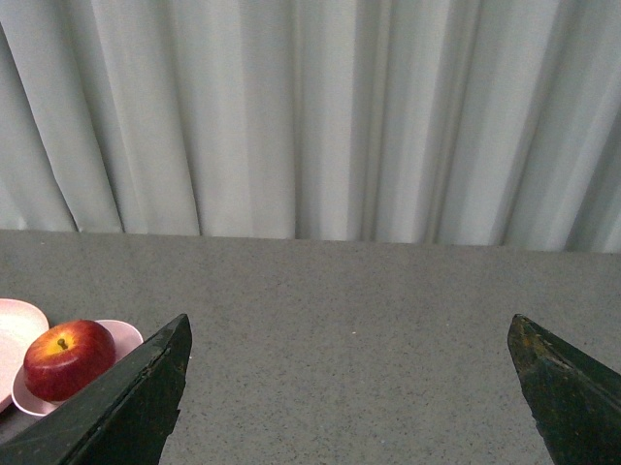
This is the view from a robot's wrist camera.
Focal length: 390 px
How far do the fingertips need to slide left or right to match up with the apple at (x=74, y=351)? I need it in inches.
9.2 left
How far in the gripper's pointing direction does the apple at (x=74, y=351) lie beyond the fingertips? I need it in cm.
18.4
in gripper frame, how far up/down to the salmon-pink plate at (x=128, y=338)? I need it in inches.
9.8 down
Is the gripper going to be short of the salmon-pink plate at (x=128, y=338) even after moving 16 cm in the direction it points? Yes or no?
Yes.
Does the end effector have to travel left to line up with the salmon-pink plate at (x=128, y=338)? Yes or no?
Yes.
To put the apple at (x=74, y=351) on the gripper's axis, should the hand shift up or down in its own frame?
down
